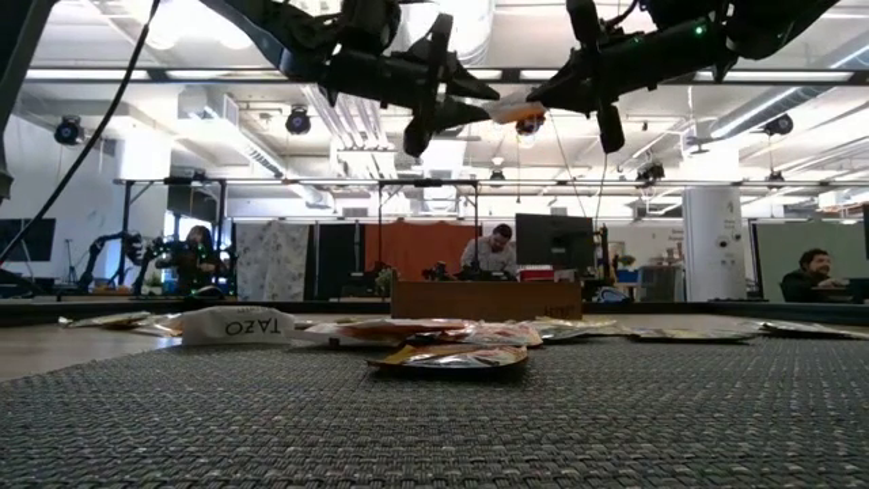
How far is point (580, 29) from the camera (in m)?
0.471
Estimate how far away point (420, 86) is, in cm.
53.7
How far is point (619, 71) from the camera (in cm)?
49.7
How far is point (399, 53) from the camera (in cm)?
56.6
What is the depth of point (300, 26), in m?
0.503
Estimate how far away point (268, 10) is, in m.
0.502
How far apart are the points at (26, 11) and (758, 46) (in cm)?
71.6
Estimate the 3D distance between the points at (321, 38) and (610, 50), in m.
0.331
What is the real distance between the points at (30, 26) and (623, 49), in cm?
60.0
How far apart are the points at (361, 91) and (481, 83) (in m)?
0.150
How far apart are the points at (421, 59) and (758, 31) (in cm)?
35.9
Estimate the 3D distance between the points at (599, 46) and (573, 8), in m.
0.080
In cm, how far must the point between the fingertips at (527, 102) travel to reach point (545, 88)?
3.1
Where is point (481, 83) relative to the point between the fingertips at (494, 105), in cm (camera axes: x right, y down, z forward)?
-2.0, -2.1, -1.9
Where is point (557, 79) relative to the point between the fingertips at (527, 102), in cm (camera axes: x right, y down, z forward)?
3.1, -2.0, -2.5
